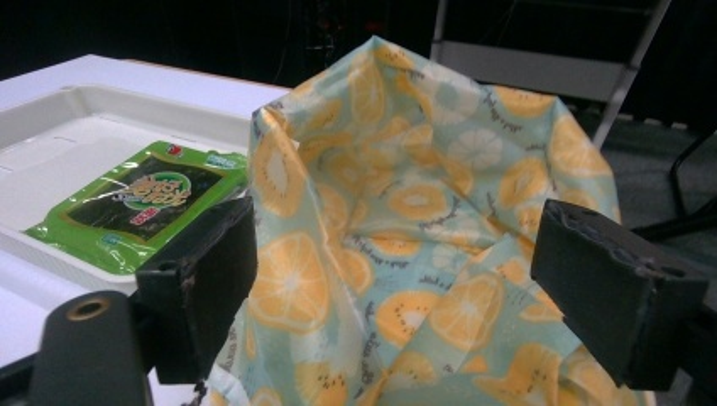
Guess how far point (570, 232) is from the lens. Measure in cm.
About 8.1 centimeters.
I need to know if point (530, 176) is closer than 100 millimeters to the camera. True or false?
false
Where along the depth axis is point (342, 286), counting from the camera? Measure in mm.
Estimated at 142 millimeters.
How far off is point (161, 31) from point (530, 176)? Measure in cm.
About 166.1 centimeters apart.
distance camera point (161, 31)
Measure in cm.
It's roughly 147.8 centimeters from the lens.
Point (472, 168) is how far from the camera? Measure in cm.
29.5 centimeters or so.
